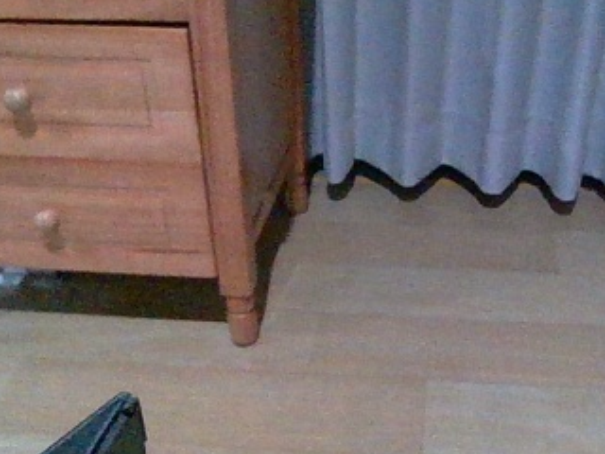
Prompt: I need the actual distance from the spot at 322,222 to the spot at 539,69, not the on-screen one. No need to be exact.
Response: 42 cm.

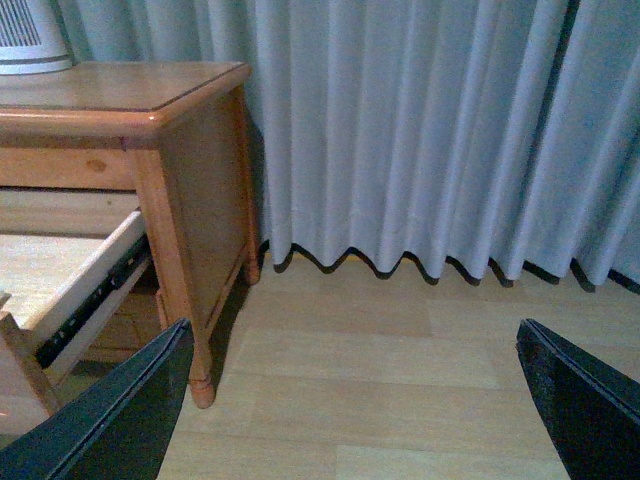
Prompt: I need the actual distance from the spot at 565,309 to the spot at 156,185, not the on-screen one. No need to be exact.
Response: 93 cm.

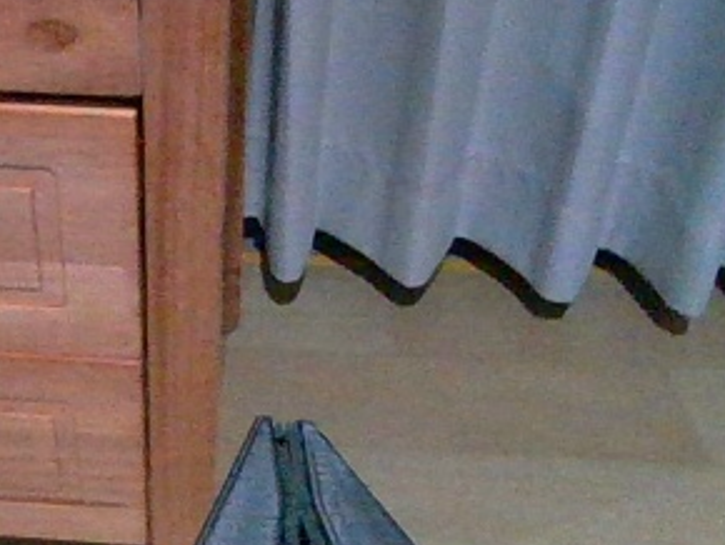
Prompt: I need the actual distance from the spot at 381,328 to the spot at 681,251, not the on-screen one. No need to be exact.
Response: 30 cm.

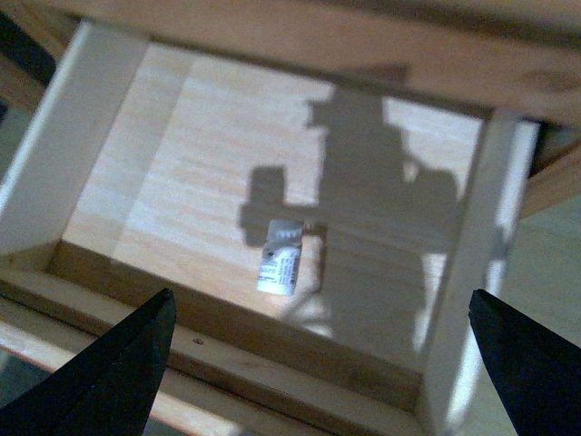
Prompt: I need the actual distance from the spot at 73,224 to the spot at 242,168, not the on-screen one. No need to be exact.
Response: 18 cm.

